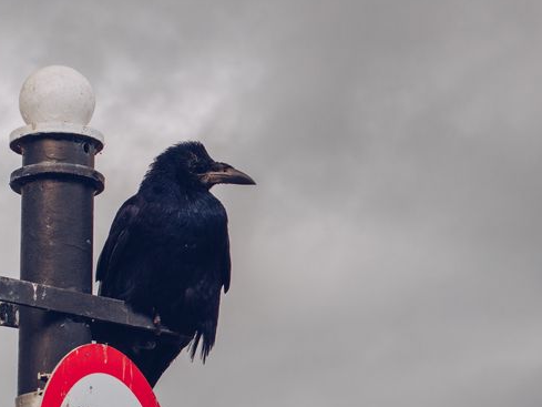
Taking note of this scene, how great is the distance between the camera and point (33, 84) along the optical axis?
4899mm

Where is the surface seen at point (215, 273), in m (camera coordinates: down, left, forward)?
(0.35, 0.28, 7.87)

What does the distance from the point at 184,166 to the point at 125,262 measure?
112cm

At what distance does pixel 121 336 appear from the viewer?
594cm

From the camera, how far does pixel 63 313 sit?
15.0 feet

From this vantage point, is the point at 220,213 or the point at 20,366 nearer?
the point at 20,366

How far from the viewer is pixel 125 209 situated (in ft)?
26.7

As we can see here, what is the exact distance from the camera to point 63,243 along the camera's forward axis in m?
4.65

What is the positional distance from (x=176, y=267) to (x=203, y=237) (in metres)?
0.86

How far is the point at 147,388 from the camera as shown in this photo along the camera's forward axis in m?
4.81

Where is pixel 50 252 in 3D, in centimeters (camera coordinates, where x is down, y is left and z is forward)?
(14, 65, 463)

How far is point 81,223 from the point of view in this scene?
4.71 m

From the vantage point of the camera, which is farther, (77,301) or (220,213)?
(220,213)

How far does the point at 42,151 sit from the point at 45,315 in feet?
1.71

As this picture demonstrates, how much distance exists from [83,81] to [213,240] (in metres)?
3.35

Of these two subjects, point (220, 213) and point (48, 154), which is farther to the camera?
point (220, 213)

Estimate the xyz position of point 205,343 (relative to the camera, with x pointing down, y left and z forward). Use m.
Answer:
(0.69, 0.32, 7.71)

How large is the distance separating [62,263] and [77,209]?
0.18 meters

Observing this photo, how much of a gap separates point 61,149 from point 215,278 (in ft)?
10.2

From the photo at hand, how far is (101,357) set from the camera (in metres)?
4.56

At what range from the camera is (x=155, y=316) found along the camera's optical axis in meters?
5.84
